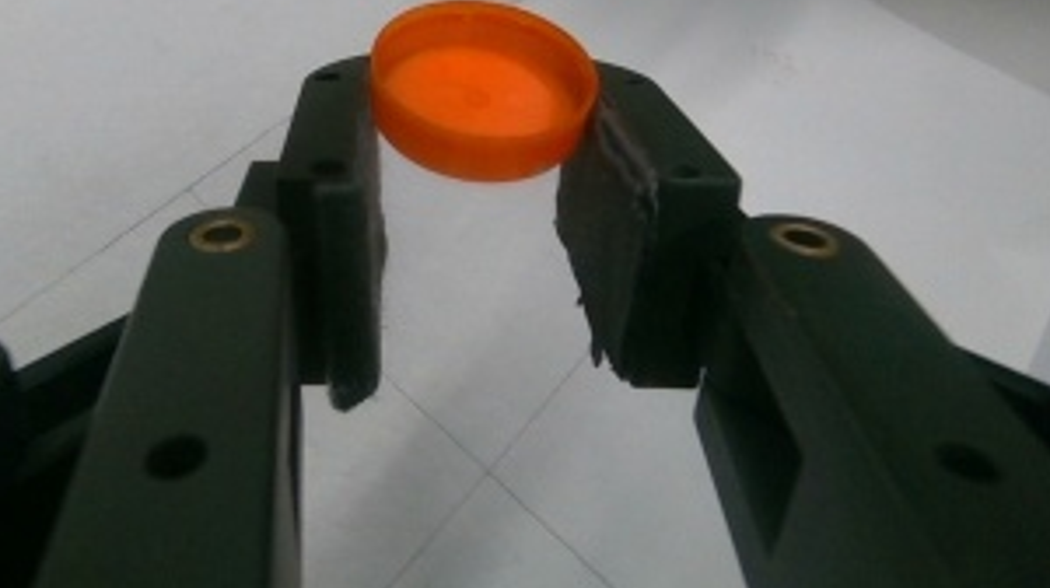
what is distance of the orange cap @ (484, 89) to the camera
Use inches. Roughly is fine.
4 in
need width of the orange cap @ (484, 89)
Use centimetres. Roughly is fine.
3 cm
